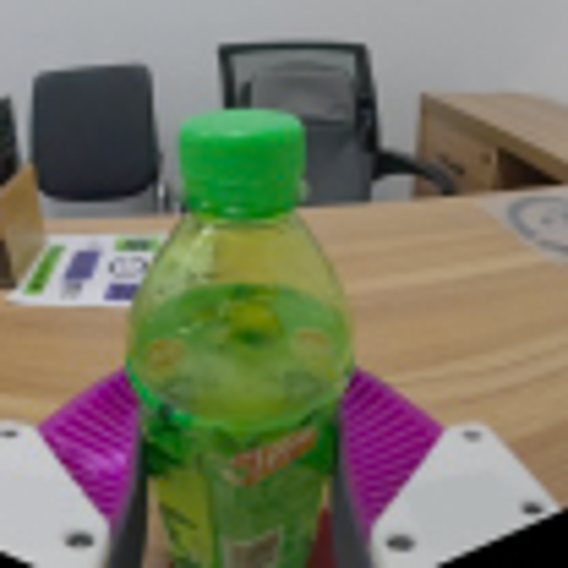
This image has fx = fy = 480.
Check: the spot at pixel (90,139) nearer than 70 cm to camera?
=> nope
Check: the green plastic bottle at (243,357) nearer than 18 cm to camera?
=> yep
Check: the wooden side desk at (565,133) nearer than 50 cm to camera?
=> nope
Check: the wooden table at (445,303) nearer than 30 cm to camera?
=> nope
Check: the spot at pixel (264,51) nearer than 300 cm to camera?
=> yep
